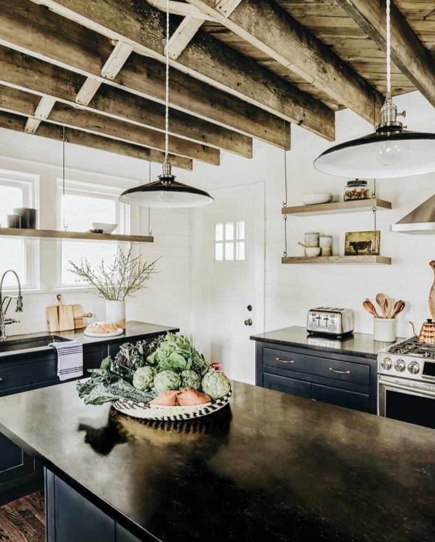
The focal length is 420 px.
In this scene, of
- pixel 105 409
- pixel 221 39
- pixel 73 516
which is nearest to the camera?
pixel 73 516

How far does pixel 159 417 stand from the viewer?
5.09 ft

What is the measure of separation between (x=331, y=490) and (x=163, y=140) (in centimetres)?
327

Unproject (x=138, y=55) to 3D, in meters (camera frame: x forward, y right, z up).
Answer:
(2.46, -0.47, 1.28)

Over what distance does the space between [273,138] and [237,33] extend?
1724mm

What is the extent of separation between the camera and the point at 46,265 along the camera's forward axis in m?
3.61

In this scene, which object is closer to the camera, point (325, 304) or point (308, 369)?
point (308, 369)

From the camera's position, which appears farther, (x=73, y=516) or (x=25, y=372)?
(x=25, y=372)

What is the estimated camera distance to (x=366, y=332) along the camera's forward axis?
3.44 metres

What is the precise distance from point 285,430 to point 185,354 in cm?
51

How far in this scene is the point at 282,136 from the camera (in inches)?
142

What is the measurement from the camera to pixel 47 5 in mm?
1636

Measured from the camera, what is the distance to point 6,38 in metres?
1.88

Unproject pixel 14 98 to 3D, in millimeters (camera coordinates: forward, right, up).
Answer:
(2808, -1378, 1172)

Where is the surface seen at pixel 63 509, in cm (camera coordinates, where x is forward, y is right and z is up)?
(143, -53, -82)

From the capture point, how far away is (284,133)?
3641 mm

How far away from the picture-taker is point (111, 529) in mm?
1197

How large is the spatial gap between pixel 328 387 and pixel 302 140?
2.20 metres

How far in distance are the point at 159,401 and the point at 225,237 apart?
3.01m

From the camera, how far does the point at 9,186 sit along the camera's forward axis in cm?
345

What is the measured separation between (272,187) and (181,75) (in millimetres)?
1616

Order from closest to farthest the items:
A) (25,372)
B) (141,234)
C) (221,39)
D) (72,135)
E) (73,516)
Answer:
(73,516), (221,39), (25,372), (72,135), (141,234)

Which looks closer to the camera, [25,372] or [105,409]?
[105,409]
